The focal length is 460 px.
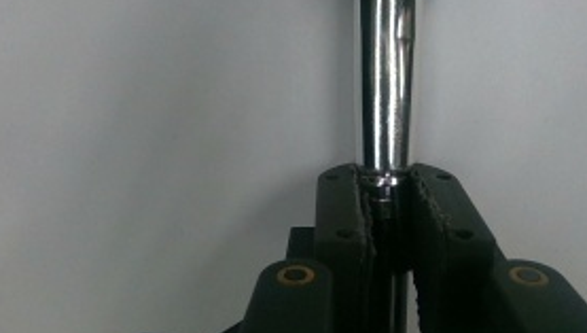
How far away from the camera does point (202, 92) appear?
115mm

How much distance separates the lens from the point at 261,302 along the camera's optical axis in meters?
0.063

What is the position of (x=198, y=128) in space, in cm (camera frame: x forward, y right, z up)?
(11.6, -2.3, 0.9)

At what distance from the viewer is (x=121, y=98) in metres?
0.118

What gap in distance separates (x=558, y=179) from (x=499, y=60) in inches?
1.29

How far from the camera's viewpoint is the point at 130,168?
120mm

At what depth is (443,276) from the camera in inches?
2.69

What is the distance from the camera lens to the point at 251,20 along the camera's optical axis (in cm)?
11.1

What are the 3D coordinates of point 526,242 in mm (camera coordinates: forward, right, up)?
(110, 59, -19)

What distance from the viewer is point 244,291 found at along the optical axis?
121mm

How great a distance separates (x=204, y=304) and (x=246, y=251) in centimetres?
1.9

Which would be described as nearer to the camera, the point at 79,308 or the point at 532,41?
the point at 532,41

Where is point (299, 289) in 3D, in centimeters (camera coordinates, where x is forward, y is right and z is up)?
(6.5, 0.1, -1.7)

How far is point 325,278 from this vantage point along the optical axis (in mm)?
67

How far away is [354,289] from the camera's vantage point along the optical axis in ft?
0.236

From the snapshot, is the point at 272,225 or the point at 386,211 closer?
the point at 386,211

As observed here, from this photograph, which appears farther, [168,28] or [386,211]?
[168,28]

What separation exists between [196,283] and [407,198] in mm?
64

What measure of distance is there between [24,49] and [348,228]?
0.095m

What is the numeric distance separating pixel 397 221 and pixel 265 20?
57 millimetres
